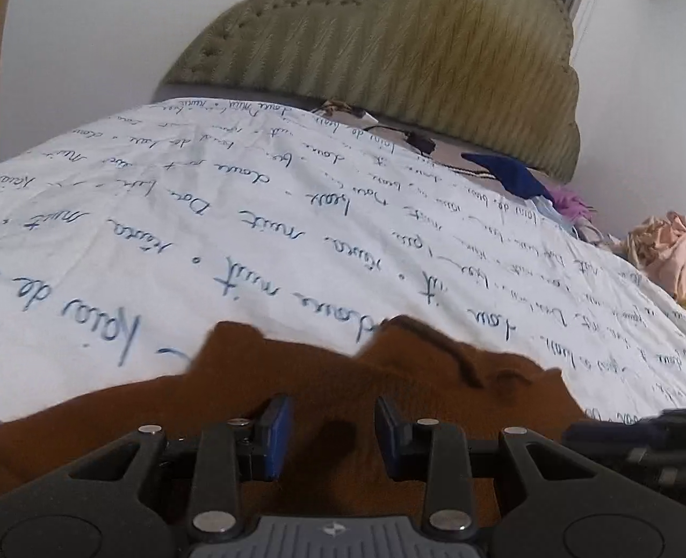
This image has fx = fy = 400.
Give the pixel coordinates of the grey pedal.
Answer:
I don't see any grey pedal in this image.
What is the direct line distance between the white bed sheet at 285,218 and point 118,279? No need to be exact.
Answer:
approx. 137 millimeters
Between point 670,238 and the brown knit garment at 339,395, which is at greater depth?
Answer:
point 670,238
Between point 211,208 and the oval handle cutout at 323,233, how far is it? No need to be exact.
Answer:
I can't spot any oval handle cutout.
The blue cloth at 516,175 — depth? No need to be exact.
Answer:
approx. 1060 millimeters
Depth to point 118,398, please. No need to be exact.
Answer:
approx. 134 millimeters
